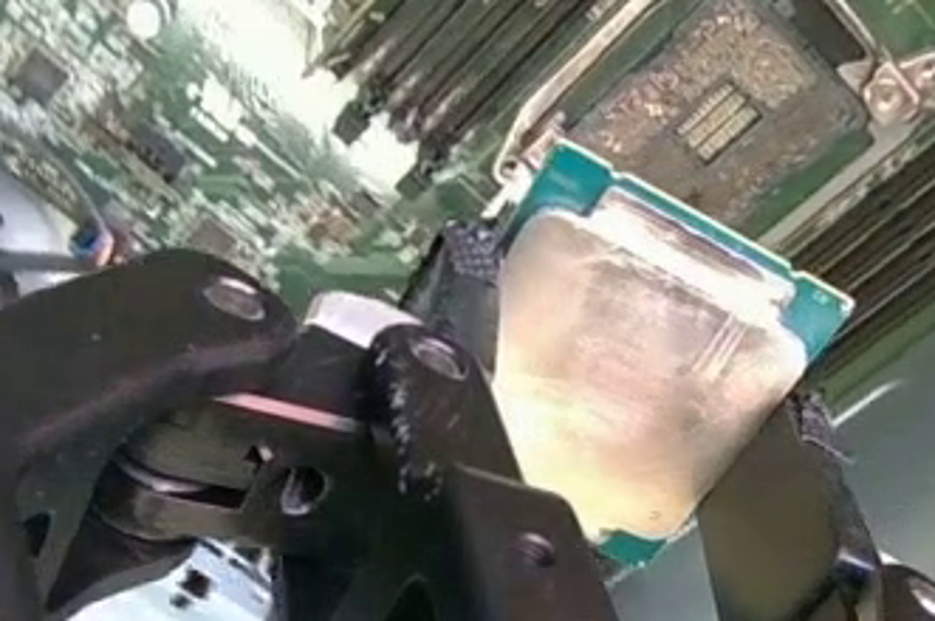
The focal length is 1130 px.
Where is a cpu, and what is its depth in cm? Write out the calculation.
Position in the image: (645, 348)
Edge pixels: (495, 280), (746, 442)
Span in pixels = sqrt((746 - 495)^2 + (442 - 280)^2) = 299 px
Physical span: about 4.1 cm
Distance from the camera = focal length * physical span / span in pixels = 1130 * 4.1 / 299 = 15.5 cm
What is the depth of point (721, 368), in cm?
14.6
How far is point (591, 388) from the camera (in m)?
0.15
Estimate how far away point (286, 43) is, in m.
0.28
